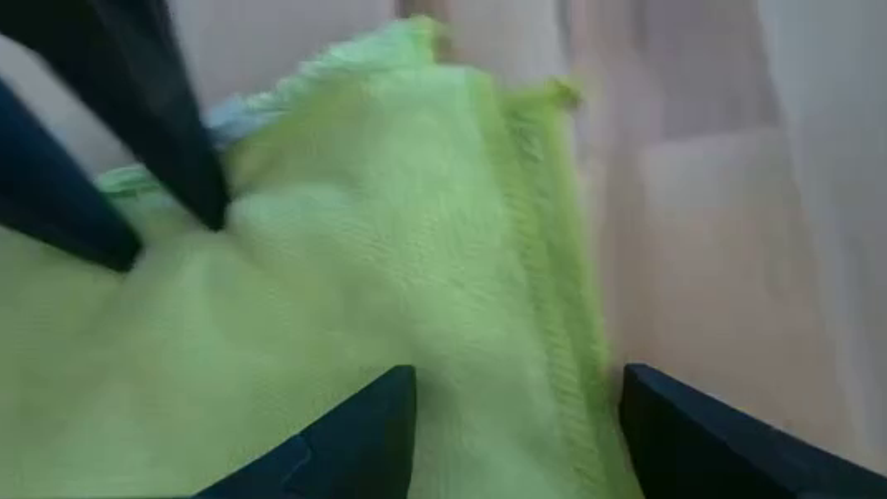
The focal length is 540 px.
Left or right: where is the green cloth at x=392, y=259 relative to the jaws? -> For the green cloth at x=392, y=259, it's left.
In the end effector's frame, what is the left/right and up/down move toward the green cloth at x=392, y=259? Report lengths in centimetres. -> The gripper should go 2.7 cm left and 2.2 cm up.
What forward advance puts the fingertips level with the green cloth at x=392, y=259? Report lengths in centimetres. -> 1.6 cm in the pointing direction.
